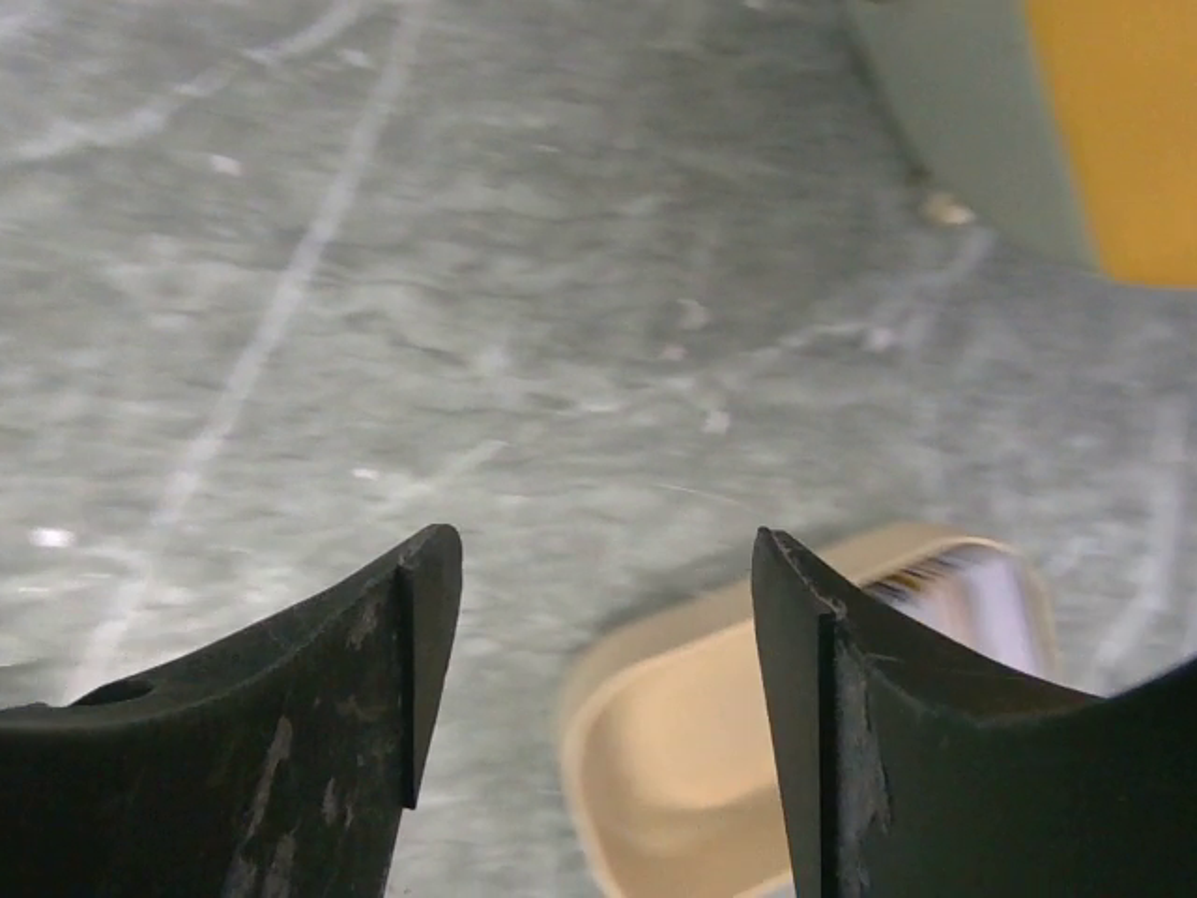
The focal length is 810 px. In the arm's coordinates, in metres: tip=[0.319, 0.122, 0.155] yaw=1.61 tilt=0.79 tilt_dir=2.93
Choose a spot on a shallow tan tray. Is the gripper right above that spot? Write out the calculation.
Shallow tan tray: pixel (663, 724)
Going straight down, the gripper lands at: (524, 452)
Error right in the image: about 0.053 m
Error up in the image: about -0.110 m
Image right, in the arm's axes = (cos(yaw), sin(yaw)) = (cos(1.61), sin(1.61)) = (-0.039, 0.999)
Image up, in the arm's axes = (-sin(yaw), cos(yaw)) = (-0.999, -0.039)
Move = error right * image right + error up * image up = 0.053 * (-0.039, 0.999) + (-0.110) * (-0.999, -0.039) = (0.108, 0.057) m
New position = tip + move = (0.319, 0.122) + (0.108, 0.057) = (0.427, 0.179) m
Distance to move = sqrt(0.108^2 + 0.057^2) = 0.122 m
Lined up (within 0.02 m)? 0.122 >= 0.02, so no
